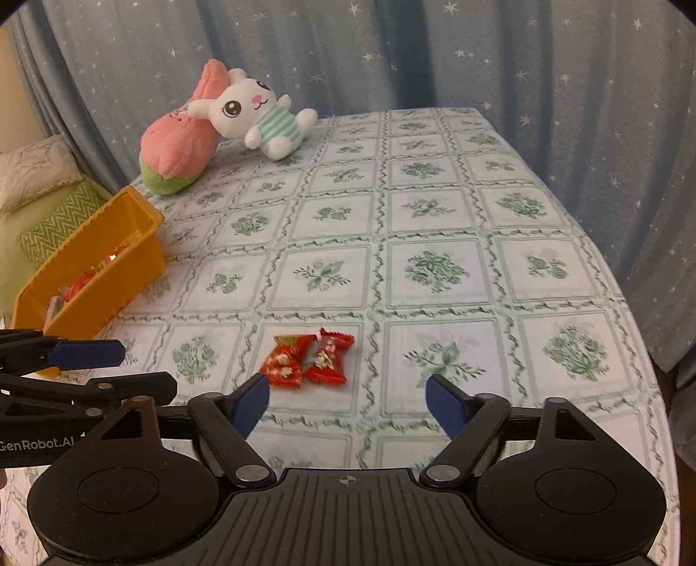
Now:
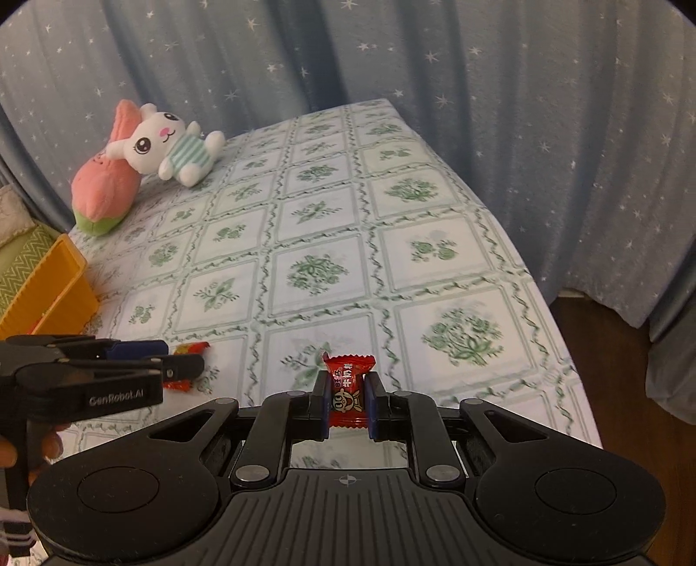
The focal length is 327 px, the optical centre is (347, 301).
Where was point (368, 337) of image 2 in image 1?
[494, 342]
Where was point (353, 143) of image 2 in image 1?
[455, 147]
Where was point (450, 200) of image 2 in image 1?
[557, 221]
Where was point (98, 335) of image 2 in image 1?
[161, 300]
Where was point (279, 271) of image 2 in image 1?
[396, 262]
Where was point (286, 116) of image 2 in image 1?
[375, 108]
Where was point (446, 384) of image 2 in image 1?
[565, 395]
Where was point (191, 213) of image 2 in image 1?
[281, 186]
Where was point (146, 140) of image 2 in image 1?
[236, 104]
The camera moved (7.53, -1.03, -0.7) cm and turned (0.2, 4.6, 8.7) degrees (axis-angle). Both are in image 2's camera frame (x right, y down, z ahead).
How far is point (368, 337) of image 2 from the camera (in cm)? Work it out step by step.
Same point in image 1: (494, 342)
Lens distortion: too large to triangulate
Estimated depth: about 22.8 cm
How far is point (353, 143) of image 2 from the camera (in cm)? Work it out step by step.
Same point in image 1: (455, 147)
Lens distortion: too large to triangulate
Estimated depth: about 42.2 cm
